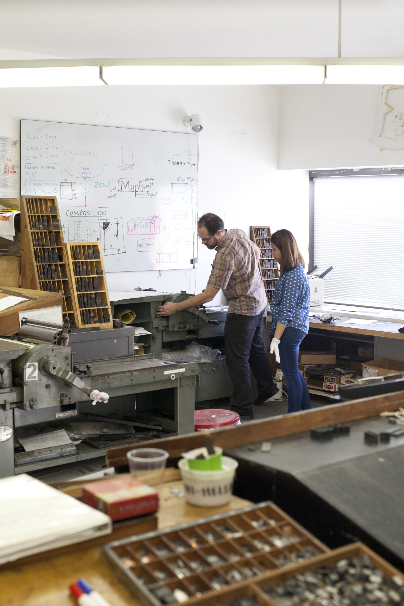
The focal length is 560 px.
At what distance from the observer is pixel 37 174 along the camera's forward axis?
4.19 metres

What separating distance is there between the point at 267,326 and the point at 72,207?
2128mm

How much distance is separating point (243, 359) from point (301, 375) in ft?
1.56

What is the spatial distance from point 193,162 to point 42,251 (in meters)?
2.17

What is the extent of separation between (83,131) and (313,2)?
195cm

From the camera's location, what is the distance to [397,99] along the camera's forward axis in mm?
4805

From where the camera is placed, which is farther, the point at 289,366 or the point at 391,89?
the point at 391,89

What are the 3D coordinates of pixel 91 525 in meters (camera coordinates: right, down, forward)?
(-0.21, 0.42, 1.05)

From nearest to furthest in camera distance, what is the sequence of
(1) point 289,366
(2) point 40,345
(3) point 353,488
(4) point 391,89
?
(3) point 353,488 < (2) point 40,345 < (1) point 289,366 < (4) point 391,89

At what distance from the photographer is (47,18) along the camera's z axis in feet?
12.1

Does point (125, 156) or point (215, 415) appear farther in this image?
point (125, 156)

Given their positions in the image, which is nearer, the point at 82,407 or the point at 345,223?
the point at 82,407

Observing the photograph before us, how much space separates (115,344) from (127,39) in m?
2.36

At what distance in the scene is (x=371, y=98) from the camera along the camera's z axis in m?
4.99

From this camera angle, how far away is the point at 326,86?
17.4 feet

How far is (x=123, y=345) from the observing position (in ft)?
10.6

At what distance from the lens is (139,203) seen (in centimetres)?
477

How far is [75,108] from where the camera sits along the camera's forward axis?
438 centimetres

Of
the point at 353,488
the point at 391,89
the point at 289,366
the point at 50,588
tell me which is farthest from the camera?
the point at 391,89

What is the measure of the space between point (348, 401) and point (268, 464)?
0.49m

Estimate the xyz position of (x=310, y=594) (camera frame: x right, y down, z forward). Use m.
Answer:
(0.18, 0.48, 0.93)

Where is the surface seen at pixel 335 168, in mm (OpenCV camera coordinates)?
(1284, -1292, 5410)

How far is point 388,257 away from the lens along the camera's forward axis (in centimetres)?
528
